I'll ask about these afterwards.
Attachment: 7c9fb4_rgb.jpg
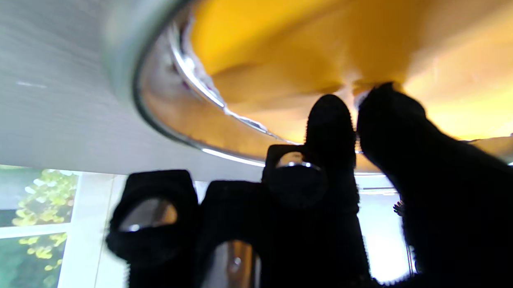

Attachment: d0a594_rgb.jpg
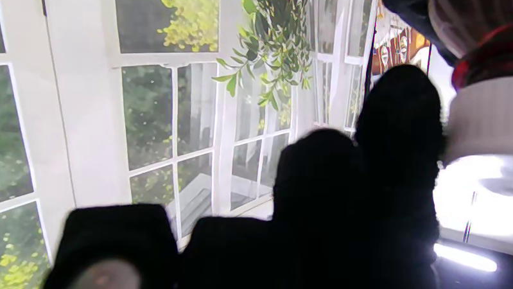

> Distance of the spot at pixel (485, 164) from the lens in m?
0.095 metres
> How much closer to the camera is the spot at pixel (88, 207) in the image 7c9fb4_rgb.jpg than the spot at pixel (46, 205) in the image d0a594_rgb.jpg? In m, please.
0.136 metres
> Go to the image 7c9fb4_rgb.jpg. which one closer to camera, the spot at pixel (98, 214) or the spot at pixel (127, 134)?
the spot at pixel (127, 134)
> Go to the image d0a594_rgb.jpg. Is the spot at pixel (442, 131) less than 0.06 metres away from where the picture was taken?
no
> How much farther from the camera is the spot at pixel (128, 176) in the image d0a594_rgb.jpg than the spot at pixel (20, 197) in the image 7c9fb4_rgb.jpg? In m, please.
0.285 metres
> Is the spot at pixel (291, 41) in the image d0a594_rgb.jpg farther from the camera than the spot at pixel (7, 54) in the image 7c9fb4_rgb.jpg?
yes
